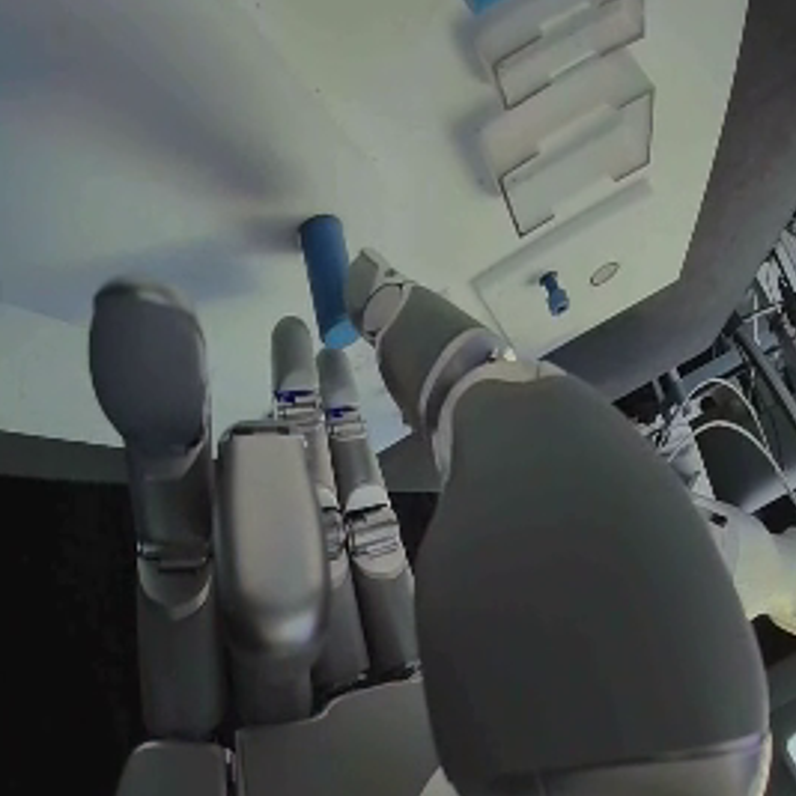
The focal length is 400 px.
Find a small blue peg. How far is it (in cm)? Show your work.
Location: (326, 281)
Endpoints: (318, 215), (343, 347)
Span in the image = √((343 - 318)² + (347 - 215)²) = 134 px
True span ≈ 4.5 cm
Distance = focal length × true span / span in the image = 400 × 4.5 / 134 = 13.4 cm
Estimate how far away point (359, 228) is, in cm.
16.3
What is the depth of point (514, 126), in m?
0.129
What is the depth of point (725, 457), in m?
1.310
